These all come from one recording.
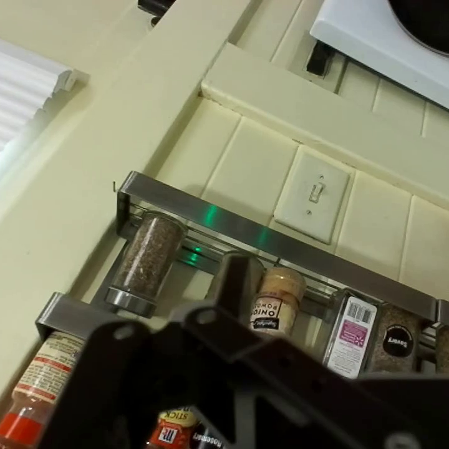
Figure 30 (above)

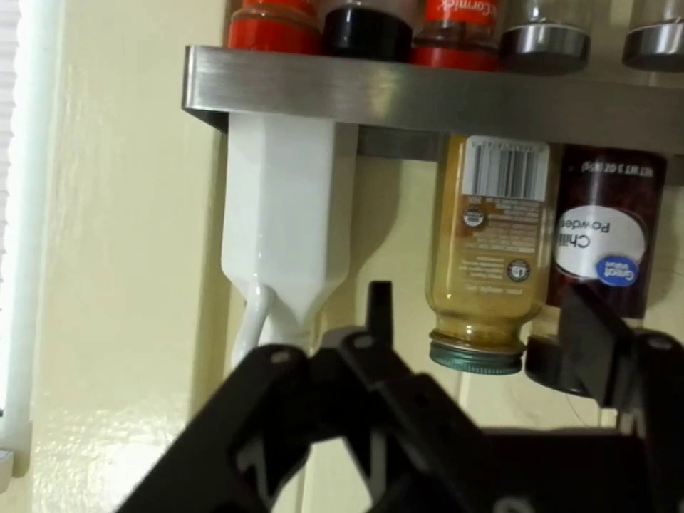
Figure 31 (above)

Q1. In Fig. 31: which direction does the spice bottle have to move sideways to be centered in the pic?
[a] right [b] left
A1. b

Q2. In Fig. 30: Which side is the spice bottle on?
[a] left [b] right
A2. a

